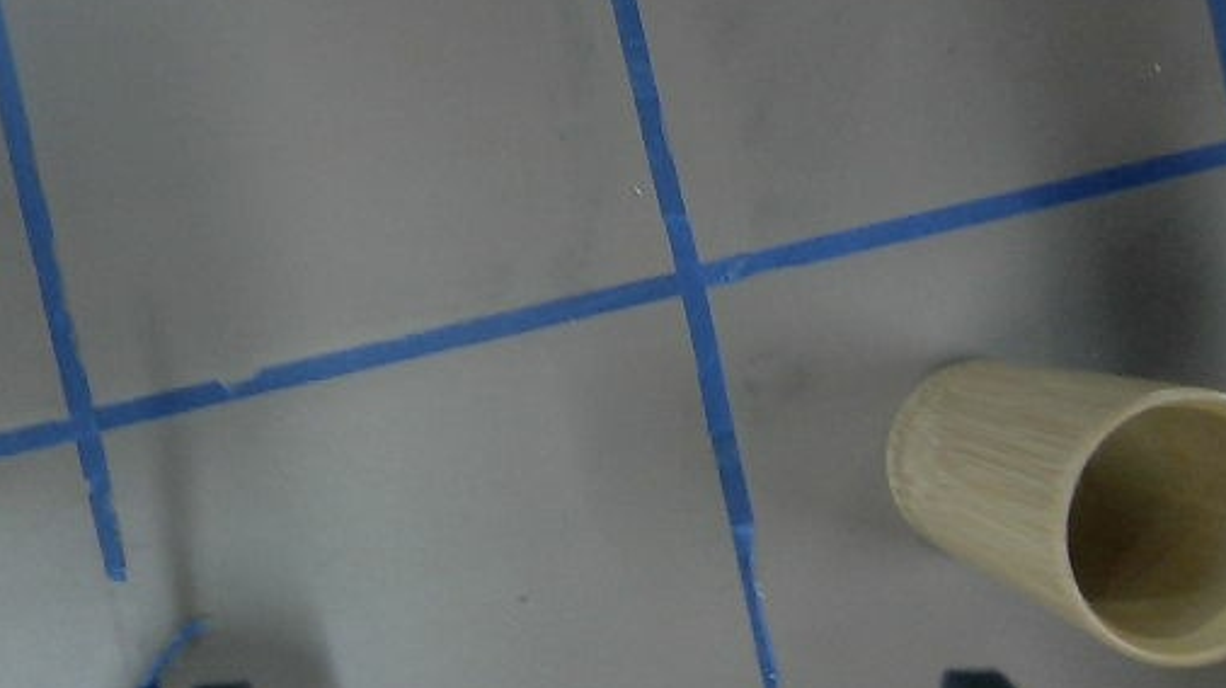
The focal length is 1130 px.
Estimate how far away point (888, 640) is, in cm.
45.3
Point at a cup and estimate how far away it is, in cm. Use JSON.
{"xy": [1113, 495], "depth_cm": 41.8}
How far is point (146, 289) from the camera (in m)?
0.438
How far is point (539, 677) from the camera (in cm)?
44.8
